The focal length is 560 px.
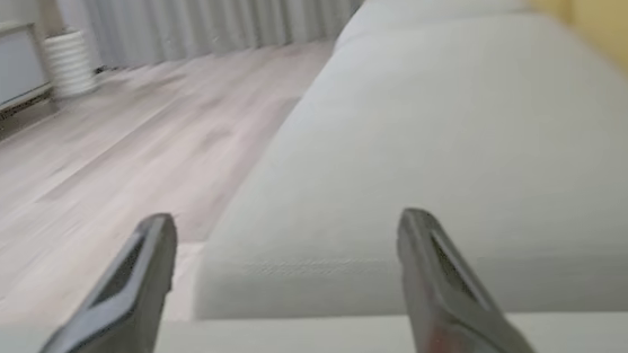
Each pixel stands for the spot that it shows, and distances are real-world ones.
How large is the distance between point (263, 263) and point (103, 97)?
282.4cm

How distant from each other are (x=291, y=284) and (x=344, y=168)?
16.8 centimetres

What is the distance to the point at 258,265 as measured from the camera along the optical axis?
1.780 feet

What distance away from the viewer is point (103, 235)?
1413 mm

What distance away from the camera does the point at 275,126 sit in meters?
2.005

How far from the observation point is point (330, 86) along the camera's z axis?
3.307ft

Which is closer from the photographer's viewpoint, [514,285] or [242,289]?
[514,285]

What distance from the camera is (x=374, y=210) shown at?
0.554 meters

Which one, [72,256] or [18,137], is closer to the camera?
[72,256]

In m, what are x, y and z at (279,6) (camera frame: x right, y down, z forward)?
(-0.223, -1.072, 3.512)

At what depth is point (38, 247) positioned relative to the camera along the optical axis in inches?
55.53

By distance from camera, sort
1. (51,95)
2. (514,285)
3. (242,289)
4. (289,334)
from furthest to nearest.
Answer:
(51,95) > (242,289) > (514,285) > (289,334)

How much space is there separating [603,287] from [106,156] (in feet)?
6.189

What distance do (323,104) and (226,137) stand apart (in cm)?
114.3

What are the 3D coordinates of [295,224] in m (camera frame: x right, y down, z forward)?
(-0.019, 0.050, 0.565)

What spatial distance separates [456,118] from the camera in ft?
2.343

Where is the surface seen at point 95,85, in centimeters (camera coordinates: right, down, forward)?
(-131.8, -55.0, 328.2)

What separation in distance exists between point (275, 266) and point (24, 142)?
91.21 inches

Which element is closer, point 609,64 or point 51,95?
point 609,64

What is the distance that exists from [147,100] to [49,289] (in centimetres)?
170.3

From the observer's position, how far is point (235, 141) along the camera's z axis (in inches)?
76.24

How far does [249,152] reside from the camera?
5.897ft

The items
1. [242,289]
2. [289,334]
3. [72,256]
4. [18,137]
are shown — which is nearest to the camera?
[289,334]
